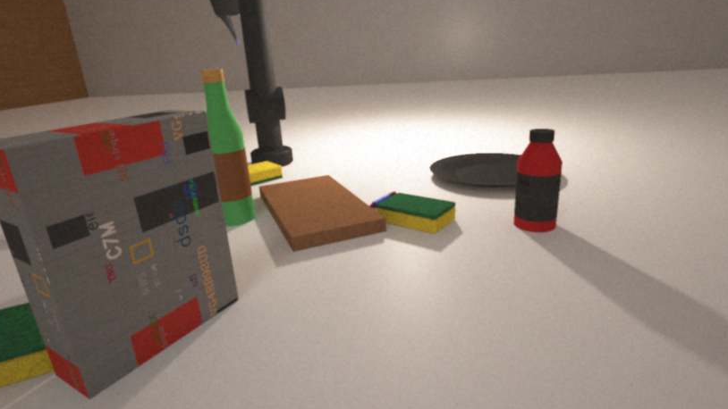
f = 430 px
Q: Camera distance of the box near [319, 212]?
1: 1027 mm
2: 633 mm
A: 2: 633 mm
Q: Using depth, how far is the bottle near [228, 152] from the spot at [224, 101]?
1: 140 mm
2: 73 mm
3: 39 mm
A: 2: 73 mm
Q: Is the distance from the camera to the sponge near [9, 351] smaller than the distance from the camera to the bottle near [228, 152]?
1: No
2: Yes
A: 2: Yes
